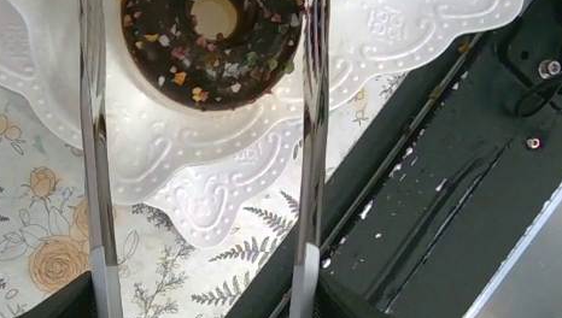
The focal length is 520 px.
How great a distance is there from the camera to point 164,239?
0.343 meters

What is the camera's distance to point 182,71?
17.5 centimetres

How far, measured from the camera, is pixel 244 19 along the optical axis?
18.5 centimetres

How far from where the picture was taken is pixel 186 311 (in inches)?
13.74

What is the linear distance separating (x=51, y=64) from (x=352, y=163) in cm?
24.1

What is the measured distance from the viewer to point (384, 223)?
387mm

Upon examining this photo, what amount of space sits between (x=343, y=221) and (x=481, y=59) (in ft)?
0.503

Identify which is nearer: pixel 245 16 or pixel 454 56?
pixel 245 16

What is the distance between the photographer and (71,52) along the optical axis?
0.185m

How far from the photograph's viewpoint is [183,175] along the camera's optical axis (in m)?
0.330

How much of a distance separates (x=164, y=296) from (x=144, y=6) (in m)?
0.227

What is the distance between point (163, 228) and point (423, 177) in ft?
0.631

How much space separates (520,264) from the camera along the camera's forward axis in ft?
1.383

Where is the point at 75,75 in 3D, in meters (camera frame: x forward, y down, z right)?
(0.186, -0.031, -0.075)

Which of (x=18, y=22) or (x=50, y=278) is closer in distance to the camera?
(x=18, y=22)

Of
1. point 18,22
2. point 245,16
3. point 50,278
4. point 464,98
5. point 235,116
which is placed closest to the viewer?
point 245,16

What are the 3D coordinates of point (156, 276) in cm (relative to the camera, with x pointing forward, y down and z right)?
(34.2, 8.0, -8.5)

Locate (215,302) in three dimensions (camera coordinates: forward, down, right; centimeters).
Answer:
(35.5, 10.1, -4.6)

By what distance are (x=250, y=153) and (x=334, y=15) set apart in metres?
0.136

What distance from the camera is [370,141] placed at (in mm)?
383

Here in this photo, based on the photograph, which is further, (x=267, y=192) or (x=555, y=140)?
(x=555, y=140)

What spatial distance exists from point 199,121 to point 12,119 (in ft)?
0.575

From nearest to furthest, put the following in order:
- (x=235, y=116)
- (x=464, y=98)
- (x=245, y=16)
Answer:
(x=245, y=16), (x=235, y=116), (x=464, y=98)
